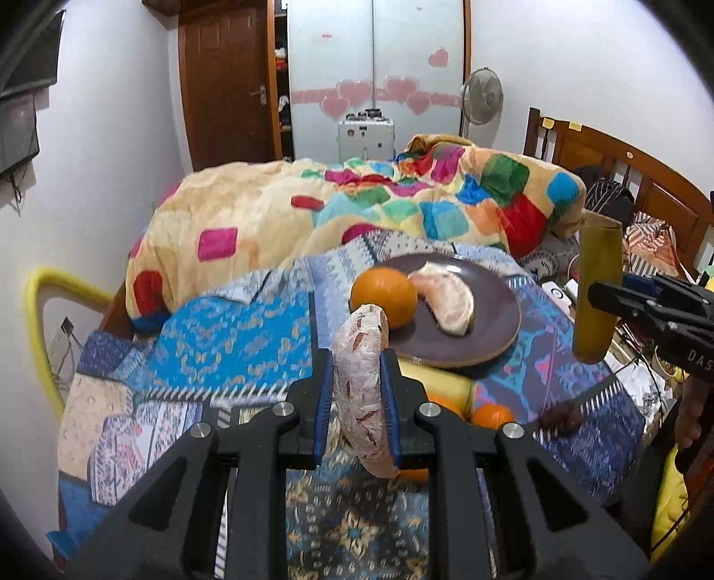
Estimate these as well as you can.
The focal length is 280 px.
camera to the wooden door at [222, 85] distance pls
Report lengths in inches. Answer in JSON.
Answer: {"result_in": 69.4}
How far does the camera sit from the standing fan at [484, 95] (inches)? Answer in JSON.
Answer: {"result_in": 52.1}
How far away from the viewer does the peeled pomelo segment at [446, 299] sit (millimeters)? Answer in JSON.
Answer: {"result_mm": 295}
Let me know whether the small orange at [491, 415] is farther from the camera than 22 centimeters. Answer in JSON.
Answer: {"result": false}
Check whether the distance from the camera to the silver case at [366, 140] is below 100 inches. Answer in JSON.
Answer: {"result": true}
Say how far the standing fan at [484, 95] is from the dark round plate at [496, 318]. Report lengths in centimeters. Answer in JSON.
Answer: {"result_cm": 178.1}
